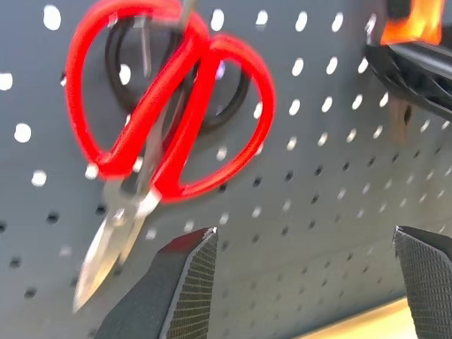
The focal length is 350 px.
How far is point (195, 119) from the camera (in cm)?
15.3
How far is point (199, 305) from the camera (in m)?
0.082
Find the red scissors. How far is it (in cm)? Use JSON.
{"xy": [159, 184], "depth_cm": 16.8}
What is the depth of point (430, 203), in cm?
31.5
